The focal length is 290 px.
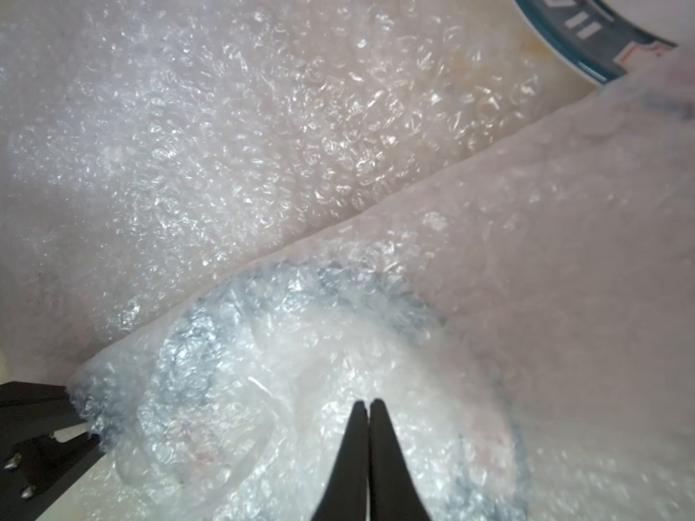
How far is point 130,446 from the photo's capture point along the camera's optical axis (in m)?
0.179

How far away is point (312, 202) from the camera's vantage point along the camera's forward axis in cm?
15.5

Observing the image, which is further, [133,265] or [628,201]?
[133,265]

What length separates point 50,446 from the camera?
18.7 cm

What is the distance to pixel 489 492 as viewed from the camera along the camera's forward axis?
0.435 feet

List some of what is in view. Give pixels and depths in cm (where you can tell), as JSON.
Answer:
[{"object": "film", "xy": [303, 316]}, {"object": "bare plate", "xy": [574, 49], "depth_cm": 11.4}]

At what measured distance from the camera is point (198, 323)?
0.162m

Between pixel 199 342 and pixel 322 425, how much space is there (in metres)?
0.078

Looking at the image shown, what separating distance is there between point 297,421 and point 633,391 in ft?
0.477

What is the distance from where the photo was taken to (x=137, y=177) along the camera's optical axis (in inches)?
7.80

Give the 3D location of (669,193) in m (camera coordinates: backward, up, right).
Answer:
(-0.105, 0.024, 0.123)

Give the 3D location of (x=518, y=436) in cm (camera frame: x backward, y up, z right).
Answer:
(-12.8, -7.3, 7.6)

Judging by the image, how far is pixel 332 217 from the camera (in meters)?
0.151

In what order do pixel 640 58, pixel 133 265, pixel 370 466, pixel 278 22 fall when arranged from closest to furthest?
pixel 370 466
pixel 640 58
pixel 278 22
pixel 133 265

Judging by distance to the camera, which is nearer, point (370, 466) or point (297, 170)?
point (370, 466)

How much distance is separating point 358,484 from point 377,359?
3.04 inches

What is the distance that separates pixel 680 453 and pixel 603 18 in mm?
161

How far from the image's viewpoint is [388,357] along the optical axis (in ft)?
0.454
